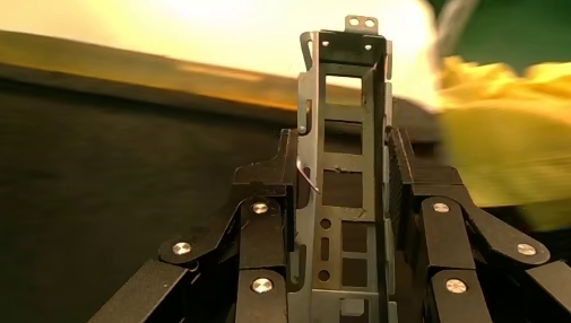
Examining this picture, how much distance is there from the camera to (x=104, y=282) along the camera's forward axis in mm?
404

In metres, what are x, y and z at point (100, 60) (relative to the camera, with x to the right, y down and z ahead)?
(-0.185, -0.102, 0.503)

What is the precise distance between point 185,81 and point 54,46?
133mm

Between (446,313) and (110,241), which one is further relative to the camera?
(110,241)

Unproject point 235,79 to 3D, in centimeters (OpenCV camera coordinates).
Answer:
(-5.2, -8.7, 52.3)

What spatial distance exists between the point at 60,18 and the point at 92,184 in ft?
0.766

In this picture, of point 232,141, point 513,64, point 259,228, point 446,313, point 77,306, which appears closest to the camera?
point 446,313

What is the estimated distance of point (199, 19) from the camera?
0.594 meters

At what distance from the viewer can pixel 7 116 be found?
0.467 m

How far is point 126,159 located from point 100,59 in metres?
0.117

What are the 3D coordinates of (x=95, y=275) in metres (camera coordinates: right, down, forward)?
(-0.150, 0.090, 0.407)

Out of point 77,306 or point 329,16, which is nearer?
point 77,306

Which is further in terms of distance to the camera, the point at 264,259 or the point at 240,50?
the point at 240,50

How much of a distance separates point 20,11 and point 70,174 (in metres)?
0.238

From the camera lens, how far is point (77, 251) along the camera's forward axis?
0.414 meters

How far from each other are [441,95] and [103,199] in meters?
0.386

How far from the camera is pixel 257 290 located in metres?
0.087

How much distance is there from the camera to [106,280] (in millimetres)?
406

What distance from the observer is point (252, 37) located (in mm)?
590

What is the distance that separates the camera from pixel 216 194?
458 mm

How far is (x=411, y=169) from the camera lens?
125 mm

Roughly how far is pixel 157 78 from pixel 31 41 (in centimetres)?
12.8

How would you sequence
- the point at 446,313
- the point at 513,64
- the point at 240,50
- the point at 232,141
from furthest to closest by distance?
the point at 513,64, the point at 240,50, the point at 232,141, the point at 446,313
